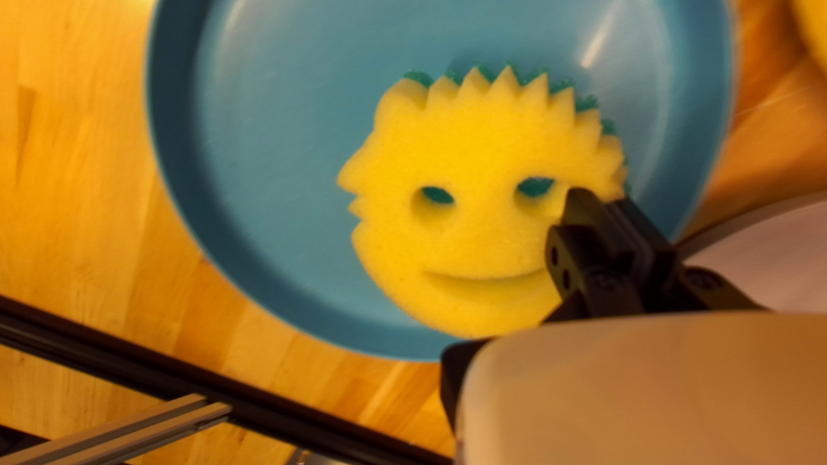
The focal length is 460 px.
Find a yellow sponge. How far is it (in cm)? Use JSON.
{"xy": [461, 173], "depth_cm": 15.1}
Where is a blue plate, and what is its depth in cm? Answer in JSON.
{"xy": [274, 70], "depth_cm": 21.0}
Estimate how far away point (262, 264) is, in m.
0.265
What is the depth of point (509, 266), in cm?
16.5
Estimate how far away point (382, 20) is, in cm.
19.6
